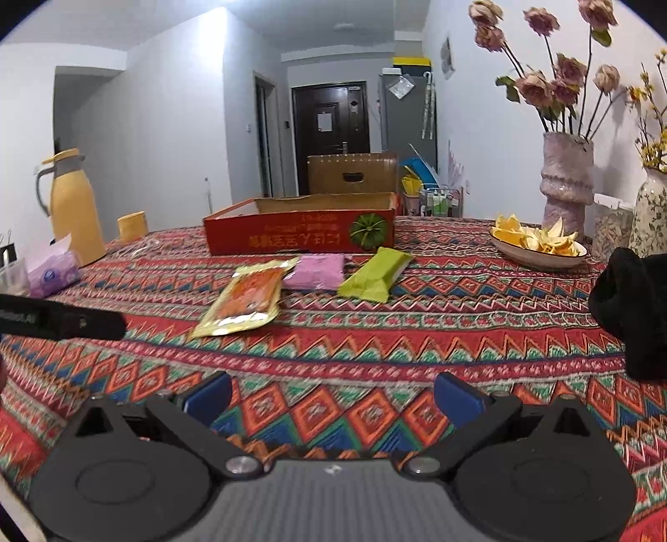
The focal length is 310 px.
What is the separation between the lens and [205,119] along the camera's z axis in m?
2.421

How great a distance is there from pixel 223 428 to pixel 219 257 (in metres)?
0.388

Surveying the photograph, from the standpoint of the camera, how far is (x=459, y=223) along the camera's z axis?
2.153 ft

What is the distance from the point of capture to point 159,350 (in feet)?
0.858

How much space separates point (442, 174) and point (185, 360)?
9.163 feet

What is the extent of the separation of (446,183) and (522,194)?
4.885ft

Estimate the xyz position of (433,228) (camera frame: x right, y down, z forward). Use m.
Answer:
(0.205, -0.151, 0.612)

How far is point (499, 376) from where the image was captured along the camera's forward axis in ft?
0.671

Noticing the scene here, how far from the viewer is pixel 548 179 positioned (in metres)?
0.514

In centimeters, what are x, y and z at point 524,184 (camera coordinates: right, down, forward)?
(71.9, -44.5, 95.6)

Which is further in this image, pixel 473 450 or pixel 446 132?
pixel 446 132

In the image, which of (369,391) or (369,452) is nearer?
(369,452)

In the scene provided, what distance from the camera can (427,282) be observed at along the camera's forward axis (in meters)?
0.365

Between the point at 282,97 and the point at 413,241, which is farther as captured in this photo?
the point at 282,97

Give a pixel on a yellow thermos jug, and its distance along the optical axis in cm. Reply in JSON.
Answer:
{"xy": [75, 209], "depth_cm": 53.7}

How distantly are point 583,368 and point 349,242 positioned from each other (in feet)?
1.205

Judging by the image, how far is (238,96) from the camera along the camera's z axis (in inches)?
102.47

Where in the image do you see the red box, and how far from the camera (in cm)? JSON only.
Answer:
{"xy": [300, 234], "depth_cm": 48.0}

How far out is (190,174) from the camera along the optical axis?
8.829 ft
